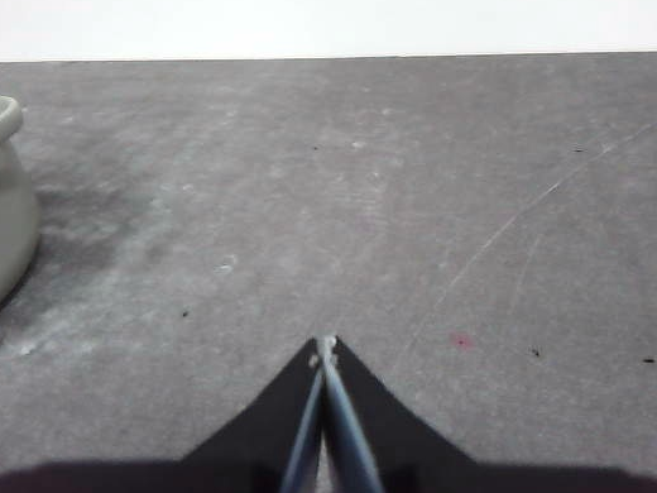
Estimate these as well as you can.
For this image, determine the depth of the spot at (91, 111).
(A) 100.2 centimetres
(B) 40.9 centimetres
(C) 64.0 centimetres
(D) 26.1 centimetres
C
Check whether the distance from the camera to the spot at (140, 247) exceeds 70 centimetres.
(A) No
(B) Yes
A
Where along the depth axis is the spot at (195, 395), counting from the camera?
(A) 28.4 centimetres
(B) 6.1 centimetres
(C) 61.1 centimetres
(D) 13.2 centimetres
A
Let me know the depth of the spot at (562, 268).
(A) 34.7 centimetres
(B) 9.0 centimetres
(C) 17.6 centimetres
A
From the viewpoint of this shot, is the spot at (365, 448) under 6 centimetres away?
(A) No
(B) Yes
A
